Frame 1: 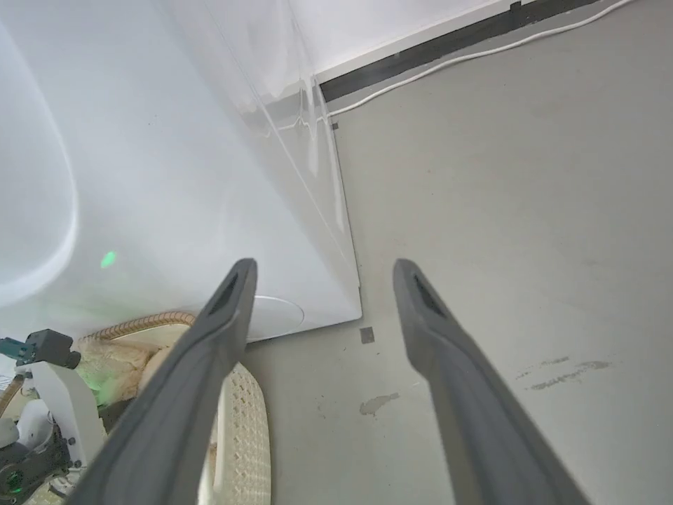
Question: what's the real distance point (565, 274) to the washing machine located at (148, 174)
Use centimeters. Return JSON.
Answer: {"value_cm": 43.5}

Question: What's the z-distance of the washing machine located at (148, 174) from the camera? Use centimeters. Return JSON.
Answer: {"value_cm": 21.0}

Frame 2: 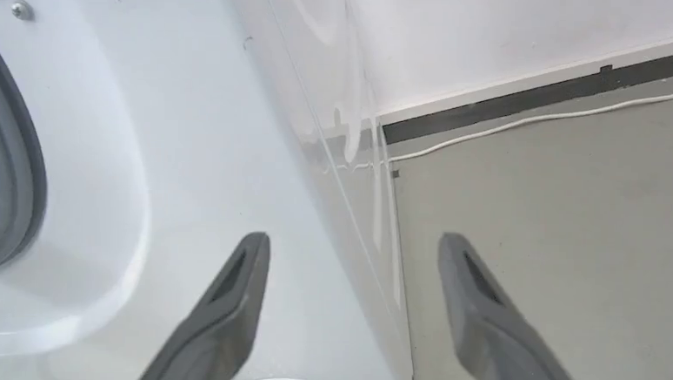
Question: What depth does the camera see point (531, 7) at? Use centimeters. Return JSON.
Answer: {"value_cm": 67.5}

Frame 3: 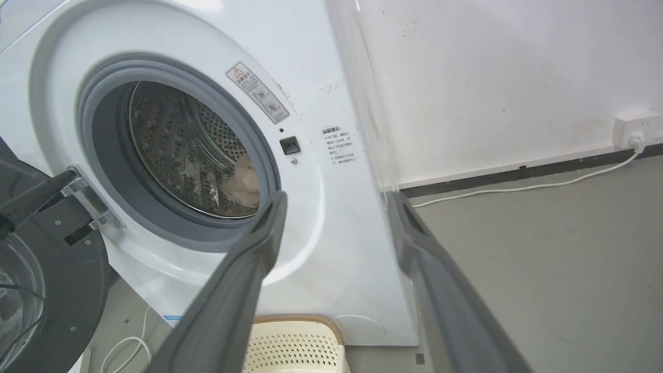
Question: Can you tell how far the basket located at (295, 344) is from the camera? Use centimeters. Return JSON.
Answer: {"value_cm": 52.6}

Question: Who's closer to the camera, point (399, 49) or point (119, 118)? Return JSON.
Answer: {"value": "point (119, 118)"}

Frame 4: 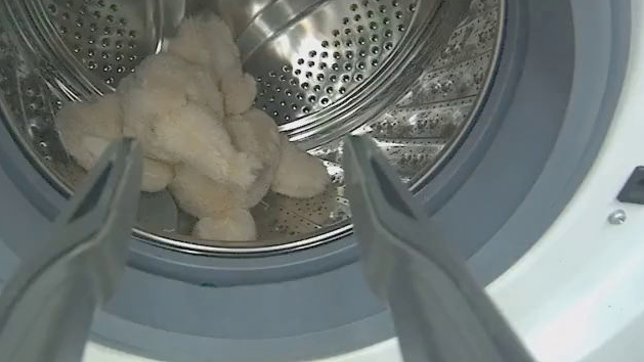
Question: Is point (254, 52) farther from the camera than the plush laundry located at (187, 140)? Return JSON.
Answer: {"value": true}

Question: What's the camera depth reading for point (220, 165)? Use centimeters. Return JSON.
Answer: {"value_cm": 47.4}

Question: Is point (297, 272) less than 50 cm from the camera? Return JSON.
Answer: {"value": true}

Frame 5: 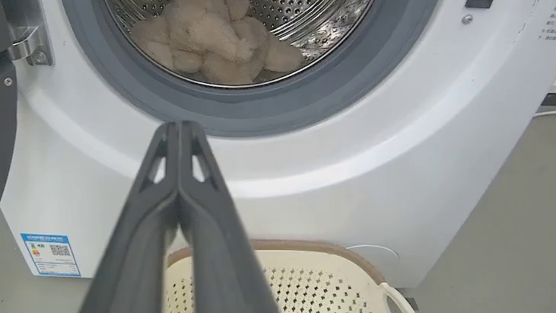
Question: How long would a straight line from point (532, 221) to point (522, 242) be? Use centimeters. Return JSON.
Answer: {"value_cm": 6.9}

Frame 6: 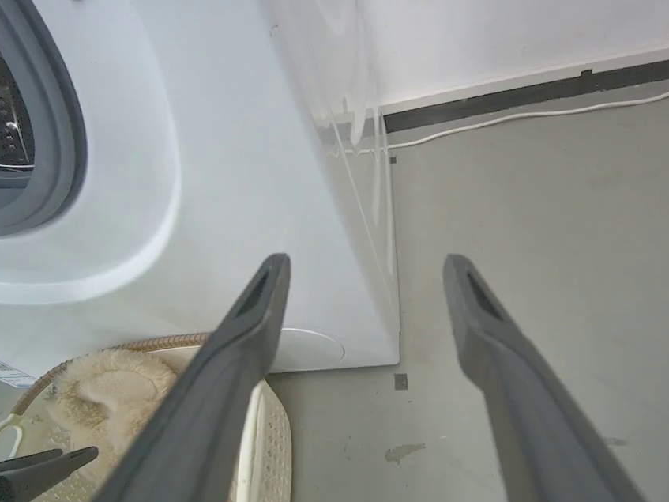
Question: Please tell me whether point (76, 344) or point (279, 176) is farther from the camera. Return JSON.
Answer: {"value": "point (76, 344)"}

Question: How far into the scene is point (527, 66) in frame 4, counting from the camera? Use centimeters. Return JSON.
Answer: {"value_cm": 26.8}

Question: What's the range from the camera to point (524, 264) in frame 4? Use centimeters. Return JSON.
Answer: {"value_cm": 30.9}

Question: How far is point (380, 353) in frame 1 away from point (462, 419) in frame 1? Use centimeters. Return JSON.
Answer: {"value_cm": 36.3}

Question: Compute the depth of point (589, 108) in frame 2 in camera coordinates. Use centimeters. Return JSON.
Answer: {"value_cm": 72.5}

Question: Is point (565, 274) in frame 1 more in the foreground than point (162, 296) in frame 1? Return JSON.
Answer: {"value": false}

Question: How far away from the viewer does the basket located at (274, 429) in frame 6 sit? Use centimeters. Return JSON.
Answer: {"value_cm": 38.7}

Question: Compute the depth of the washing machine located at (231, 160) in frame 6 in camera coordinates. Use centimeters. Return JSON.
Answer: {"value_cm": 24.6}

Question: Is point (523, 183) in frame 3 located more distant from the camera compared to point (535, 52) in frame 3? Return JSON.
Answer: {"value": true}

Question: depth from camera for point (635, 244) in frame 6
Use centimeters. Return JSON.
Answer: {"value_cm": 50.6}

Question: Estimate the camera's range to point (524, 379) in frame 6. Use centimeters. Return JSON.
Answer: {"value_cm": 7.2}

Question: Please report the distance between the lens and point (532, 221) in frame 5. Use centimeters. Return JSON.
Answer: {"value_cm": 84.6}

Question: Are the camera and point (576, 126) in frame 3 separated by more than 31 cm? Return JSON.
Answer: {"value": true}

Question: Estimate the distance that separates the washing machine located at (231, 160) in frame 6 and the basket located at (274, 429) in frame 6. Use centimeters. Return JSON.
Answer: {"value_cm": 27.2}

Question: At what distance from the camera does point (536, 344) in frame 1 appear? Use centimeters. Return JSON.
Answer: {"value_cm": 37.6}

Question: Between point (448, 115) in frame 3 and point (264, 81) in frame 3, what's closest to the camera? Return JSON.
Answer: {"value": "point (264, 81) in frame 3"}

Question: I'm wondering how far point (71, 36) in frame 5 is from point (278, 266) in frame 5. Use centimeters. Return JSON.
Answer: {"value_cm": 40.0}

